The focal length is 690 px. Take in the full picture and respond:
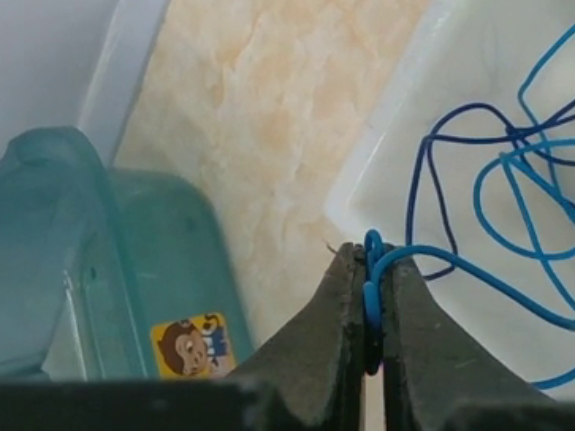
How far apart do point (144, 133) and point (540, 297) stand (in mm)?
285

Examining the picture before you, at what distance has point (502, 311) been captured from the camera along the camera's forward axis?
0.27 m

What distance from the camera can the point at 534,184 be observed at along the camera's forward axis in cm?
24.5

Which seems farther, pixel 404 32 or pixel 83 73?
pixel 83 73

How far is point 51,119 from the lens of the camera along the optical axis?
0.49m

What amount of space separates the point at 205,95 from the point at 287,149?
7.4 cm

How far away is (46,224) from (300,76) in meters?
0.23

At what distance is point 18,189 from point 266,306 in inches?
6.86

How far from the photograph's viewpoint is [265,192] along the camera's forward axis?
372mm

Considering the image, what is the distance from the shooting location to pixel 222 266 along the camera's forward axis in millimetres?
390

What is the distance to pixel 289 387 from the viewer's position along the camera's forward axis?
0.251ft

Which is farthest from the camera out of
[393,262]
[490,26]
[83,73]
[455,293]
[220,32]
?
[83,73]

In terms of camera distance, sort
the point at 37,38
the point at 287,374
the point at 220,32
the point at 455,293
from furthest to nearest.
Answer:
1. the point at 37,38
2. the point at 220,32
3. the point at 455,293
4. the point at 287,374

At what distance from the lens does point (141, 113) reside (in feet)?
1.48

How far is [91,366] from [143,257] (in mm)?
208

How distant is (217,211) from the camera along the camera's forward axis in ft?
1.32

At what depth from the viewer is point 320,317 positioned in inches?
3.95

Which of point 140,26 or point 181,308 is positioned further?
point 140,26

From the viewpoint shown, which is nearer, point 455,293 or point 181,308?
point 455,293

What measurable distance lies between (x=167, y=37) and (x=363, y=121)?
165 millimetres

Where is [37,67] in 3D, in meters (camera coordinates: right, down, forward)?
(-0.157, -0.095, 0.452)

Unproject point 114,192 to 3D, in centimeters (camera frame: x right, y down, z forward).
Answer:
(-8.6, -1.2, 36.2)

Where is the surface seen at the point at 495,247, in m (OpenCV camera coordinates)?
(0.082, 0.013, 0.263)
